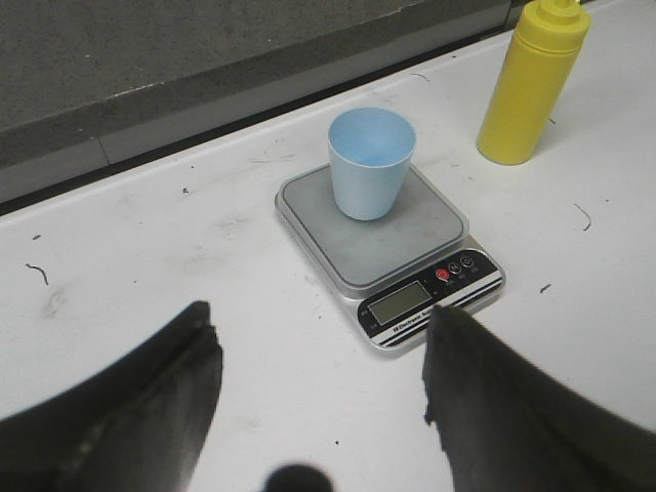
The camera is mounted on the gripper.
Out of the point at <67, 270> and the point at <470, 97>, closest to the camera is the point at <67, 270>.
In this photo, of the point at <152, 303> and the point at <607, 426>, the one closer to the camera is the point at <607, 426>.
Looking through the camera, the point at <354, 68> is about 65 centimetres away.
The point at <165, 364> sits 9 centimetres from the camera.
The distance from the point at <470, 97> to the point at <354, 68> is 16 centimetres.
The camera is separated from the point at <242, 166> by 56 centimetres.
